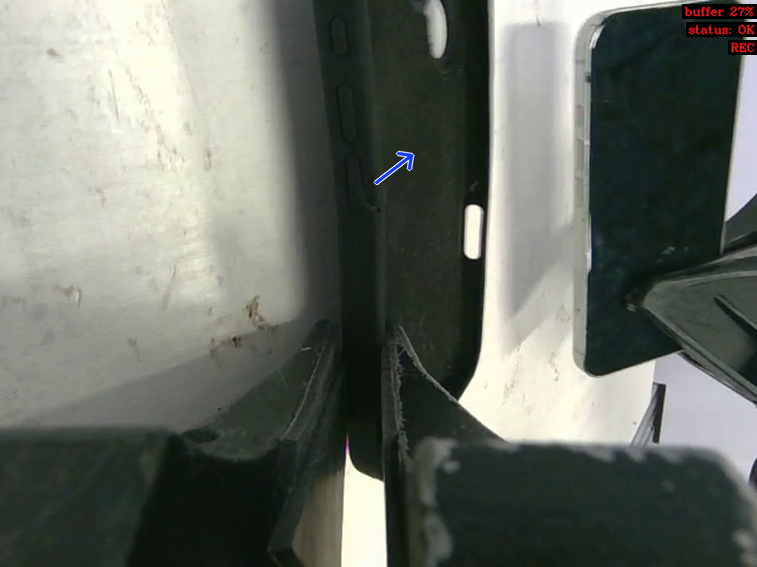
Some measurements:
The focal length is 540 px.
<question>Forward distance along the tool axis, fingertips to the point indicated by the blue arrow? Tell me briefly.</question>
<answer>Approximately 46 millimetres.</answer>
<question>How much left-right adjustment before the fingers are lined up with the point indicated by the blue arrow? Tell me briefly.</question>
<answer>Something like 13 millimetres right.</answer>
